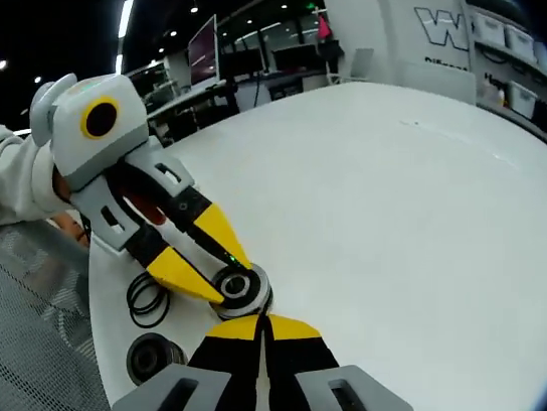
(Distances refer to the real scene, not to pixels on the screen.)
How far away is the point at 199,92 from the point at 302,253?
1.948 feet

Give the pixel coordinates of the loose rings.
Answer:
[145, 297]

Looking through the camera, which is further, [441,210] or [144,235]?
[441,210]

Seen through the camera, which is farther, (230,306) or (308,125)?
(308,125)

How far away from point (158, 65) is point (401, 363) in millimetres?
5722

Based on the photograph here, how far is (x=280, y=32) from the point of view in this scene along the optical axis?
284.8cm

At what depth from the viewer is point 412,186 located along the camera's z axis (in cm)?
19.9

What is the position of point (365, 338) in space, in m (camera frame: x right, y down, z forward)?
(0.056, 0.079, 0.100)

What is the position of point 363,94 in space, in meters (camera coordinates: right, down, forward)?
(0.316, -0.385, 0.619)

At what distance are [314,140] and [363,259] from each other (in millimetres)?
239

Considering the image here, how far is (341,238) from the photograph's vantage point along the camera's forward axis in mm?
167

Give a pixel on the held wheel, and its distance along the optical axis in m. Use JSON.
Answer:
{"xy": [240, 291], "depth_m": 0.124}

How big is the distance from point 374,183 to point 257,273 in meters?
0.16

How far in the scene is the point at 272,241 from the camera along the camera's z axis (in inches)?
7.04

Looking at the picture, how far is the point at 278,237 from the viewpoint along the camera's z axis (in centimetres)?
18.2

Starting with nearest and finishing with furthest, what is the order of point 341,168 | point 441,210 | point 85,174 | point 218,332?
point 218,332 → point 85,174 → point 441,210 → point 341,168

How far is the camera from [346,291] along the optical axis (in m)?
0.13

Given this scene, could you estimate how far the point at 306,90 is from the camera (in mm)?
2046

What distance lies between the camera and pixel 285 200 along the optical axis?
0.22 metres
